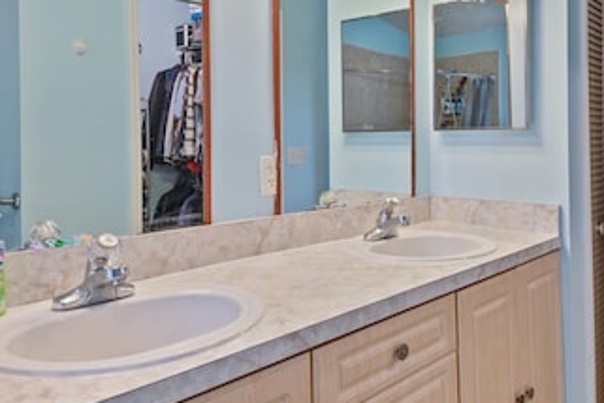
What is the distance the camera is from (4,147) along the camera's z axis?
127 centimetres

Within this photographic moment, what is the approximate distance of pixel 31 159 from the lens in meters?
1.30

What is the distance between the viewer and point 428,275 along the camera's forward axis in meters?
1.33

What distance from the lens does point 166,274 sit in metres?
1.46

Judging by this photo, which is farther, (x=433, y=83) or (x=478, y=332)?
(x=433, y=83)

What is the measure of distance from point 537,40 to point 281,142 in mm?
942

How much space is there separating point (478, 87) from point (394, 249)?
66 centimetres

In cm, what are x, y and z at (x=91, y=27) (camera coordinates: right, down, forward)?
(-48, -41, 135)

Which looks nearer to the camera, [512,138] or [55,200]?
[55,200]

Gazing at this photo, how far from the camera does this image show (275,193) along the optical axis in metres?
1.69

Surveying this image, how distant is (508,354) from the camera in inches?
60.6

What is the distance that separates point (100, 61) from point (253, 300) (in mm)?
681

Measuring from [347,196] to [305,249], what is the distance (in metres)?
0.29

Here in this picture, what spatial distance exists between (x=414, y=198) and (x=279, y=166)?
64 centimetres

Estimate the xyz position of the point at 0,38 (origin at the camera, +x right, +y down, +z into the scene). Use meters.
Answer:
(-0.61, -0.35, 1.24)

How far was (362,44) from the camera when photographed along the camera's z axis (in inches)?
75.9

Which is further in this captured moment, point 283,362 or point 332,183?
point 332,183

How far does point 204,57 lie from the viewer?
1505 millimetres

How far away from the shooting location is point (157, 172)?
4.82 feet

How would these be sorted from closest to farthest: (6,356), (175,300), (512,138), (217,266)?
(6,356), (175,300), (217,266), (512,138)

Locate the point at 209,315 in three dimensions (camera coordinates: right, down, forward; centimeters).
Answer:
(-19, 24, 128)

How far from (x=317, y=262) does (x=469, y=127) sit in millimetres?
827

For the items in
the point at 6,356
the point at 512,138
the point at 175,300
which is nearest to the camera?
the point at 6,356
